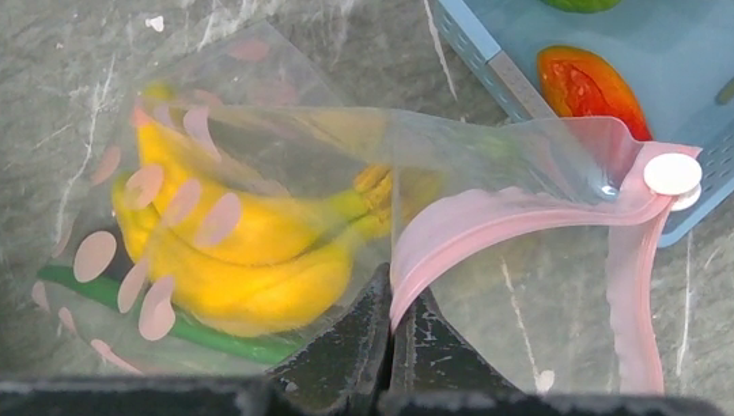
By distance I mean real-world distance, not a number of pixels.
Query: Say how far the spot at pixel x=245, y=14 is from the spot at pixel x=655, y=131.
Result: ~0.296 m
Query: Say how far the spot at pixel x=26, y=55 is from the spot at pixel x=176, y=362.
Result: ~0.235 m
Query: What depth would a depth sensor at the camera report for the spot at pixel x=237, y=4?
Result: ~0.407 m
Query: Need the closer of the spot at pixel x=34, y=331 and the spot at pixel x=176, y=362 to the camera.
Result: the spot at pixel x=176, y=362
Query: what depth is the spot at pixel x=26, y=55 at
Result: ~0.406 m
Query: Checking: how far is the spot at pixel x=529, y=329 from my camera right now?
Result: ~0.391 m
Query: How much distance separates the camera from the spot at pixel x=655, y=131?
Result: ~0.396 m
